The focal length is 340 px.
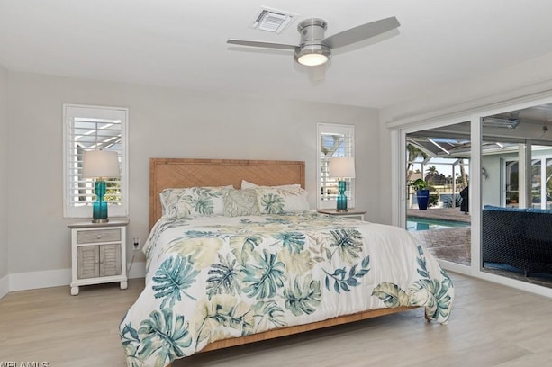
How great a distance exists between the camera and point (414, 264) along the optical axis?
107 inches

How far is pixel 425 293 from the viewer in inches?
106

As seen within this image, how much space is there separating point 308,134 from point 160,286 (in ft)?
12.0

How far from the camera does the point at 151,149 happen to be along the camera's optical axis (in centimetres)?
432

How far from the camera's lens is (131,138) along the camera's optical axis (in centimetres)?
423

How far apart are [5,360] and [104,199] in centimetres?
215

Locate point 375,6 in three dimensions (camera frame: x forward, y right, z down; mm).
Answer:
(2461, 720, -1274)

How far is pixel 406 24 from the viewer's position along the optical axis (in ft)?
9.01

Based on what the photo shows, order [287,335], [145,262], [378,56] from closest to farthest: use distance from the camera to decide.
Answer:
1. [287,335]
2. [378,56]
3. [145,262]

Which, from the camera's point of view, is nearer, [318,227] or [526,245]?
[318,227]

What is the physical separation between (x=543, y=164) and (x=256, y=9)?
10.8ft

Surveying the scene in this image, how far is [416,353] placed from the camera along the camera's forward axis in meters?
2.28

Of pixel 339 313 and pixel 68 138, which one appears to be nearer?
pixel 339 313

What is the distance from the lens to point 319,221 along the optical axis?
320 cm

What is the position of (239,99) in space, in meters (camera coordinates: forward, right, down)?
(4.77, -0.50, -1.18)

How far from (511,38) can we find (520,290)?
253cm

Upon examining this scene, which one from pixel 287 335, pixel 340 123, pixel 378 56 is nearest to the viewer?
pixel 287 335

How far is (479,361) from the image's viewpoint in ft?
7.14

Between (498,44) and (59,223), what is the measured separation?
4.96 metres

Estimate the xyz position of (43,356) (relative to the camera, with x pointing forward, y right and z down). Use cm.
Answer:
(227, -156, 116)

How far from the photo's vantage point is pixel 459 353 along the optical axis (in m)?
2.27

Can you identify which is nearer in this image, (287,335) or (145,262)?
(287,335)

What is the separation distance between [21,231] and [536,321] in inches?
202
